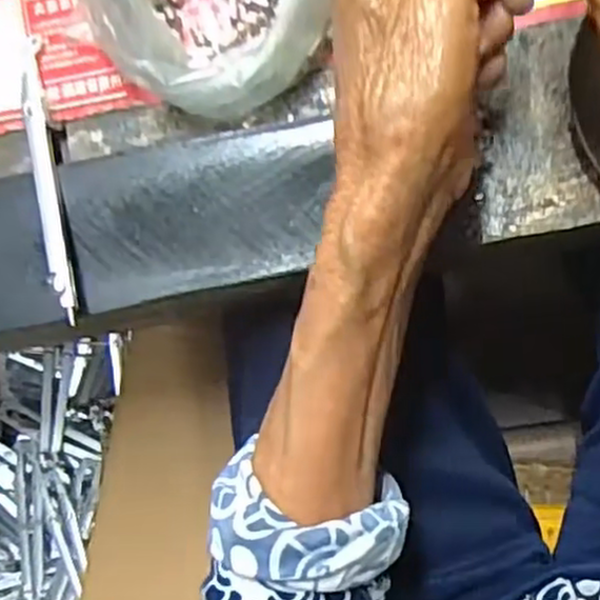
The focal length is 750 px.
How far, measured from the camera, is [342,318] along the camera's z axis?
0.22 metres

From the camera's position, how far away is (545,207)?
0.954 ft

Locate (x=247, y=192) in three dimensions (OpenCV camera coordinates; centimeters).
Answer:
(-1.8, -4.0, 30.0)

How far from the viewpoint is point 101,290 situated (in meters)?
0.30

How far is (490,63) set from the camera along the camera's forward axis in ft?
0.84

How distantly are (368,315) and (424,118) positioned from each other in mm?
59

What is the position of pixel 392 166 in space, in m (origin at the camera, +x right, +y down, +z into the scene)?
(0.027, -0.037, 0.213)

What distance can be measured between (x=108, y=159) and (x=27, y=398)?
1.282 ft

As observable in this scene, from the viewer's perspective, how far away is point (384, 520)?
0.24m

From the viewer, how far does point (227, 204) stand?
302 mm

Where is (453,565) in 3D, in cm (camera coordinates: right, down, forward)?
(7.8, 13.6, 36.3)

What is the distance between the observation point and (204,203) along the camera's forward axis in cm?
30.3

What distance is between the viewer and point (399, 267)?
0.755ft

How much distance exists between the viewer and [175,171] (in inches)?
12.06

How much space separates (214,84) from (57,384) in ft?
1.22
